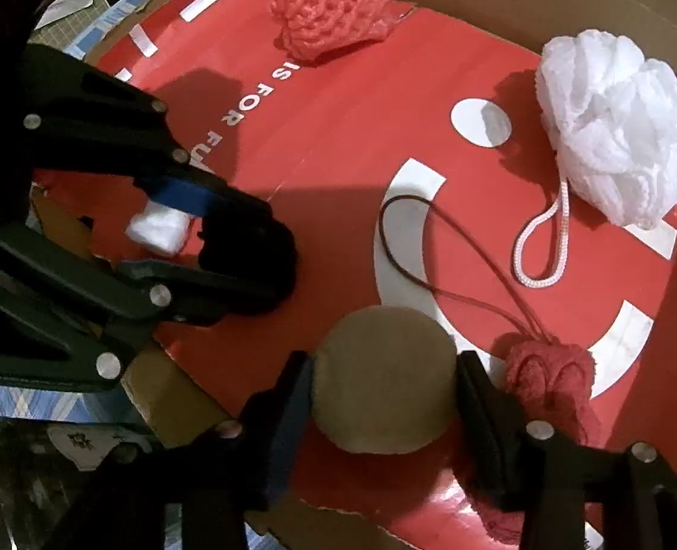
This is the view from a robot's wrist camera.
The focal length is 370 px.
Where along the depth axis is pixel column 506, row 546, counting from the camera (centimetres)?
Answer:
10.3 centimetres
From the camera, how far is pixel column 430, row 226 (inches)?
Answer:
5.9 inches
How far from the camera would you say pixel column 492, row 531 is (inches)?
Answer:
3.7 inches
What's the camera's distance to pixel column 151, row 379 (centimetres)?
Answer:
12.2 centimetres
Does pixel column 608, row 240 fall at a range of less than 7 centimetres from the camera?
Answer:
no
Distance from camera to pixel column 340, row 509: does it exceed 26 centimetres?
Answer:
no
